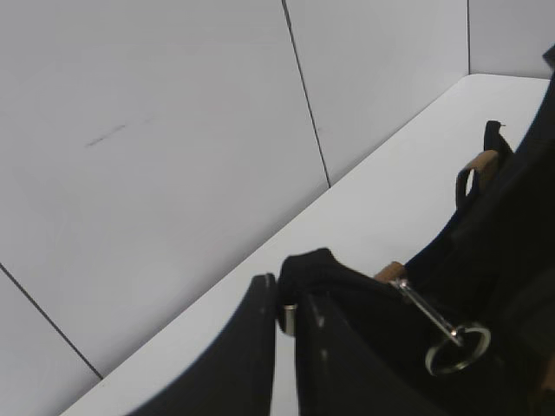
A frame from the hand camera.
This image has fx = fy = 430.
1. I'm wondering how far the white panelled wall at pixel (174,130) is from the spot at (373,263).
As the crow flies, the spot at (373,263) to the white panelled wall at pixel (174,130) is 0.281m.
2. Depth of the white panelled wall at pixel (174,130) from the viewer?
The distance from the camera to the white panelled wall at pixel (174,130) comes out to 0.486m.
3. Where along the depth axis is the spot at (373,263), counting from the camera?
The image puts the spot at (373,263) at a depth of 0.513m.
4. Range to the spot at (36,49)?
The scene depth at the spot at (36,49) is 0.380m.
